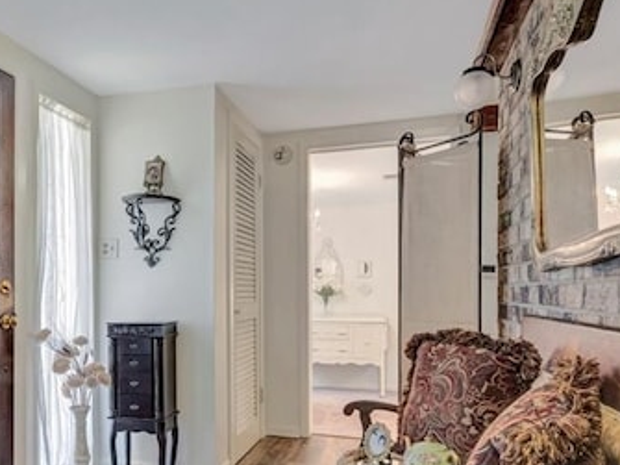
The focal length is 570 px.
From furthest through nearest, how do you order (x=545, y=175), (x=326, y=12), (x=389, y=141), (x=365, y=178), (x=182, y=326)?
(x=365, y=178), (x=389, y=141), (x=182, y=326), (x=326, y=12), (x=545, y=175)

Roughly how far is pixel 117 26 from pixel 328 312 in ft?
15.8

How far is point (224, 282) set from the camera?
11.6 feet

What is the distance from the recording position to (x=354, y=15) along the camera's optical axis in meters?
2.80

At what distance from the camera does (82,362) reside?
9.96 feet

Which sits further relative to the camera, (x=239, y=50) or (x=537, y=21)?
(x=239, y=50)

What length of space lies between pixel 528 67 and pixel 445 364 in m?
1.24

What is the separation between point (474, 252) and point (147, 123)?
2.08 m

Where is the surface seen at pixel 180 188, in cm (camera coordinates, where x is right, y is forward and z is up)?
(-80, 345, 27)

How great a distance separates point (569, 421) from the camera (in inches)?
42.9

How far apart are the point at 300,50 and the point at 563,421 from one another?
2.45 metres

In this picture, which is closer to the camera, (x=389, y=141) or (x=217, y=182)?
(x=217, y=182)

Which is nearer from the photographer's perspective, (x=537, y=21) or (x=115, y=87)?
(x=537, y=21)

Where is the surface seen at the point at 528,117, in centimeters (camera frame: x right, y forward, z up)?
(81, 249, 42)

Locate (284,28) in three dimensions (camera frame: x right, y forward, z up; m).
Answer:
(-0.15, 2.86, 0.95)

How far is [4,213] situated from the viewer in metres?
2.62

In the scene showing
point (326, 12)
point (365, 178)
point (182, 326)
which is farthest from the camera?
point (365, 178)

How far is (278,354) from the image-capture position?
14.7 feet

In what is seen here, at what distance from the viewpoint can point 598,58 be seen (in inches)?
67.6

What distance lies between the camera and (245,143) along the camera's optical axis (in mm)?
4173

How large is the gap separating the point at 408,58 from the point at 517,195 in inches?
40.5

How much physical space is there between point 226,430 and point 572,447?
8.94 ft

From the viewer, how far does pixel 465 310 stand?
11.4ft
